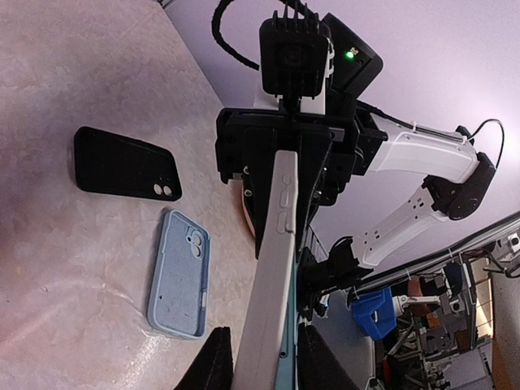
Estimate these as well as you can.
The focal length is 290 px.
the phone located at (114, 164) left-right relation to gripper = left
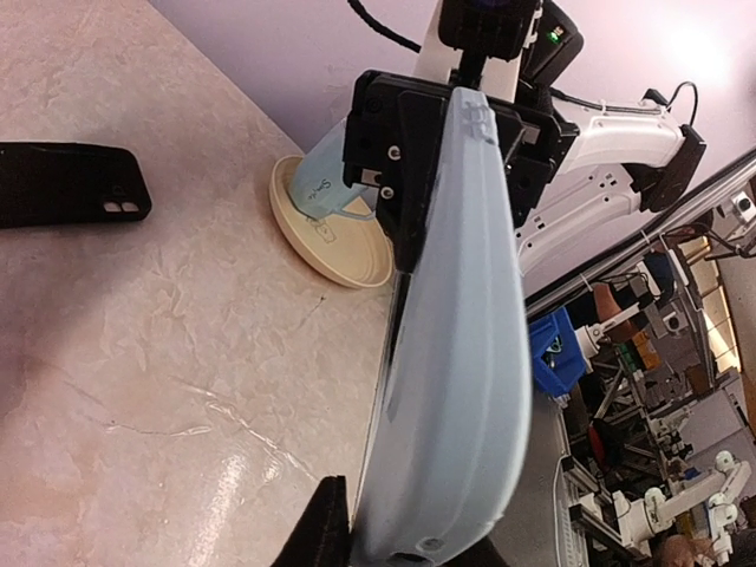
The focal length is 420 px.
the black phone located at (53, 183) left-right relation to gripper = left
